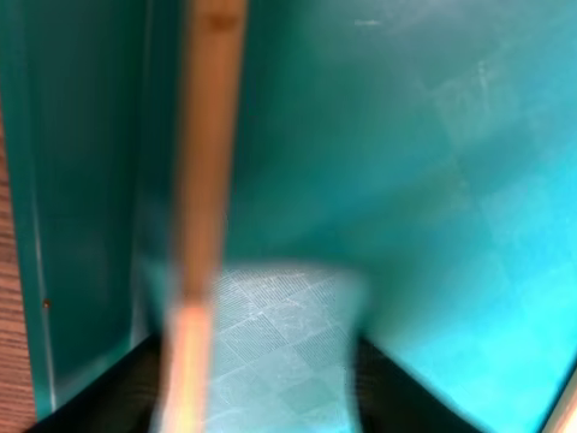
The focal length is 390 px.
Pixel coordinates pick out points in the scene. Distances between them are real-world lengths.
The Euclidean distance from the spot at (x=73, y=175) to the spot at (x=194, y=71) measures 3 centimeters.
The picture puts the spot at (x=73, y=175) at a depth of 8 centimeters.
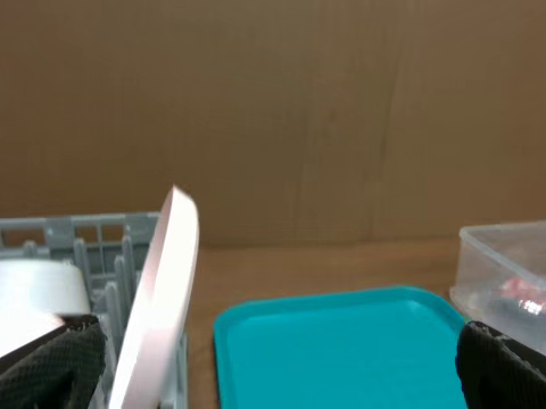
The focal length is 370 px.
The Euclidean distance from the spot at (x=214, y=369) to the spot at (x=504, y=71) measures 65 centimeters.
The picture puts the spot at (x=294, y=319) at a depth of 46 centimeters.
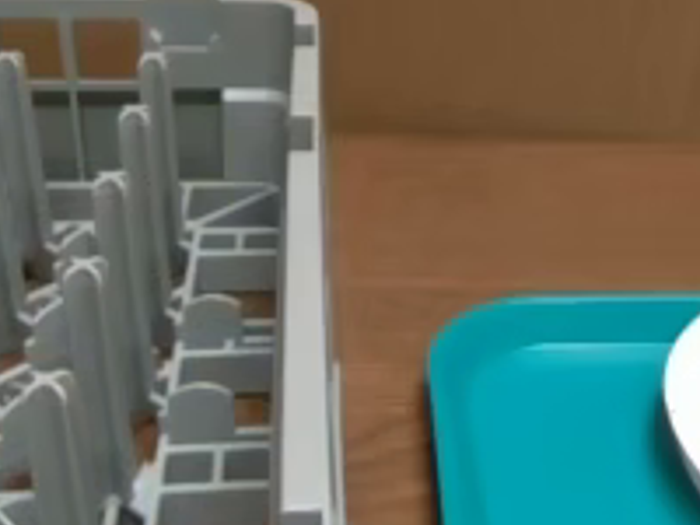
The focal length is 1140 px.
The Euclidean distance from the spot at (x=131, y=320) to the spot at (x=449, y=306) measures 15 centimeters.
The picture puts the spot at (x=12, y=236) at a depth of 43 centimeters.
